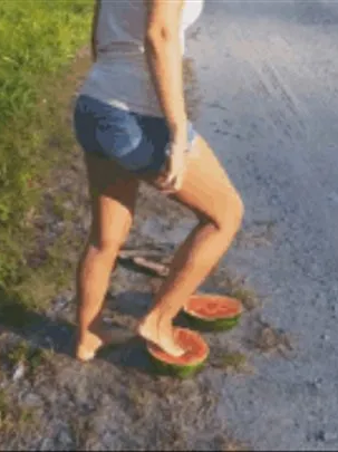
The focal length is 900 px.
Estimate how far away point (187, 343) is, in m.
3.516
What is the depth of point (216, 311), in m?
3.895
